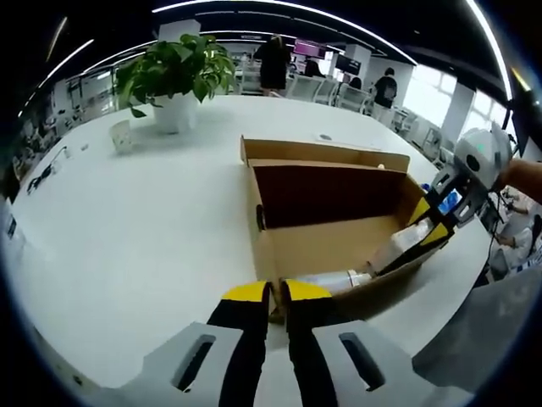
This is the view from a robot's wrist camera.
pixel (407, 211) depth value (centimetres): 27.3
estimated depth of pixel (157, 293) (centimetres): 15.5
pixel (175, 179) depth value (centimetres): 30.1
